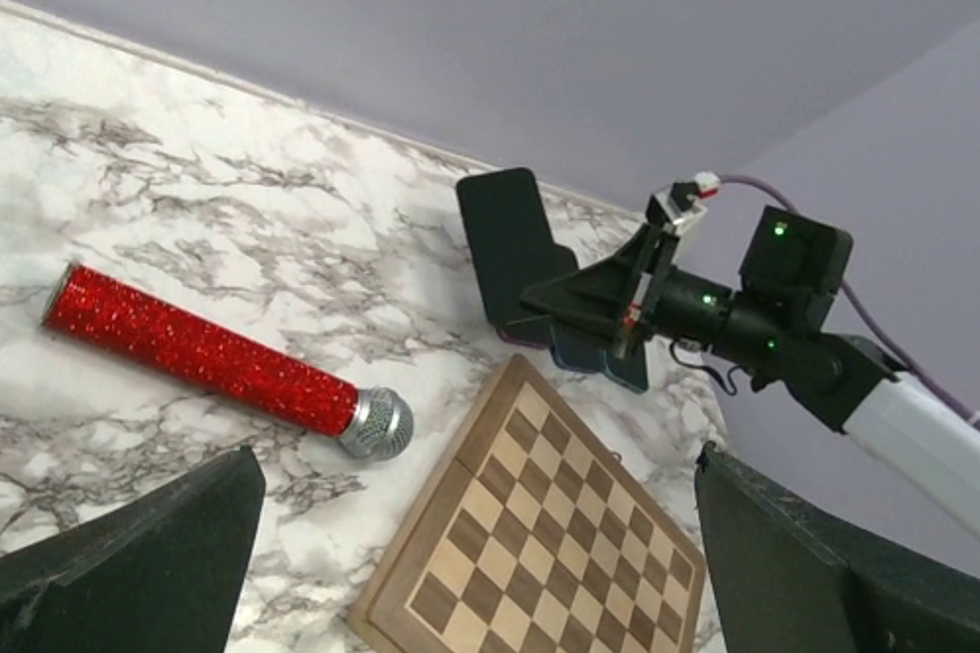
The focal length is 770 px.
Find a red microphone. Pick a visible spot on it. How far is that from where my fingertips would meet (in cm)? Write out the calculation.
Where the fingertips would meet: pixel (476, 470), depth ≈ 14.9 cm
Red microphone: pixel (113, 315), depth ≈ 42.1 cm
Ahead = object depth − fingertip depth = 42.1 − 14.9 = 27.2 cm
Right of the fingertips ≈ -21.1 cm
Down from the fingertips ≈ -5.0 cm
Straight-line distance = √(ahead² + right² + down²) = √(27.2² + (-21.1)² + (-5.0)²) = 34.8 cm
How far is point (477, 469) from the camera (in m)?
0.583
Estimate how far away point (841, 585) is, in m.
0.085
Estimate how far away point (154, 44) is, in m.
0.558
